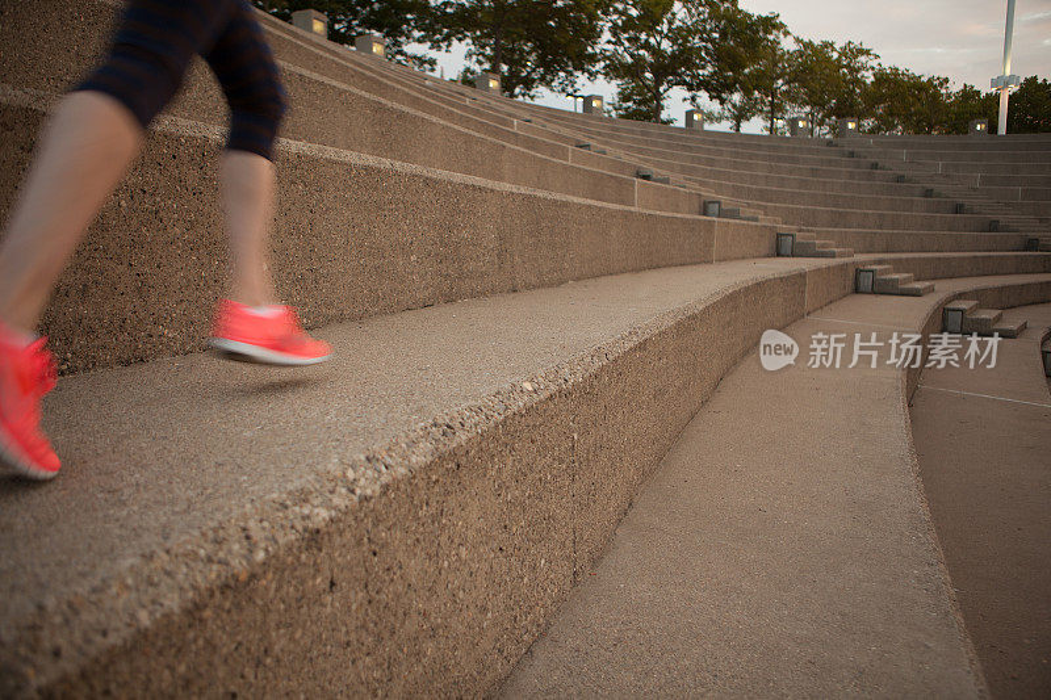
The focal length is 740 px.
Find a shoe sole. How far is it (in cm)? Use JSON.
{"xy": [260, 353], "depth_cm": 156.8}
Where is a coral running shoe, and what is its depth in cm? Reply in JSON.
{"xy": [266, 336], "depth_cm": 159.7}
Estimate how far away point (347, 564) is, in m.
1.128
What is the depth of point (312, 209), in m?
2.164
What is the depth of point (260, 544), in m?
1.017
